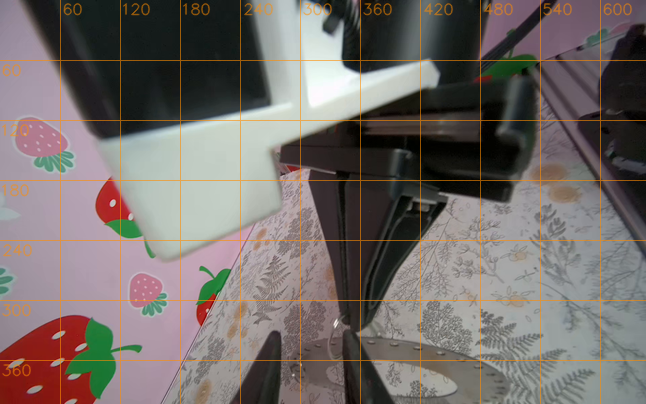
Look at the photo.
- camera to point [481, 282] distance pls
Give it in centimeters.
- 29.2 centimetres
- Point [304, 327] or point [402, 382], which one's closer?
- point [402, 382]
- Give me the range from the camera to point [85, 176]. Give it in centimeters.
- 45.5 centimetres
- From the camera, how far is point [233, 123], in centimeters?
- 4.0 centimetres
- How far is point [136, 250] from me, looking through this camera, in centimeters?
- 50.5 centimetres
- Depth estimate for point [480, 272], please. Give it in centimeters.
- 29.8 centimetres
